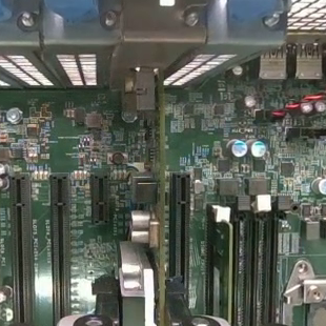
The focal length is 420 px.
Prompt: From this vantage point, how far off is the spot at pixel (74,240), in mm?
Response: 212mm

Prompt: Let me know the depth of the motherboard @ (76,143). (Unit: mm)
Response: 209mm

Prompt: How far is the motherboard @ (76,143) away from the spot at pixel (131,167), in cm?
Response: 3.1cm

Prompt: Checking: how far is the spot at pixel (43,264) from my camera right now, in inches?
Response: 8.3in

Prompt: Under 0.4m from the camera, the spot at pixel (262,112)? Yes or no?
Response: yes

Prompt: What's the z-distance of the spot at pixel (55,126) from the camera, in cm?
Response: 20.7cm

